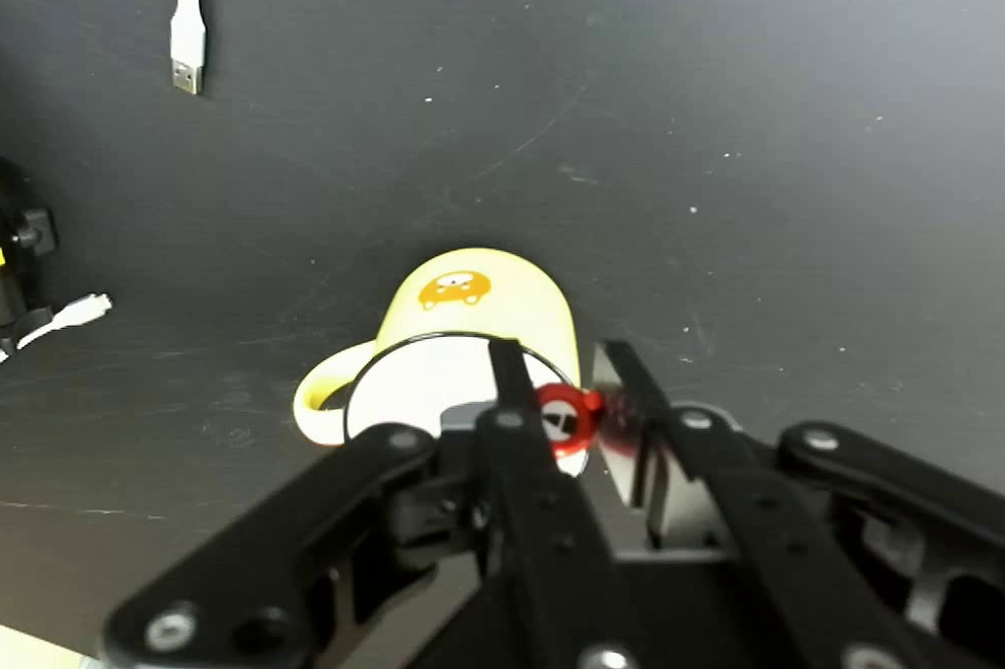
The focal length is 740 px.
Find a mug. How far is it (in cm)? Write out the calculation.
Position in the image: (478, 296)
Edges: (293, 405), (564, 297)
Size in the image = sqrt((564 - 293)^2 + (405 - 297)^2) = 292 px
Actual size ≈ 12.6 cm
Depth = focal length * actual size / size in the image = 740 * 12.6 / 292 = 31.9 cm
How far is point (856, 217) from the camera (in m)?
0.31
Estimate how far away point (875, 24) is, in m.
0.27
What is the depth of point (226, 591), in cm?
8.7
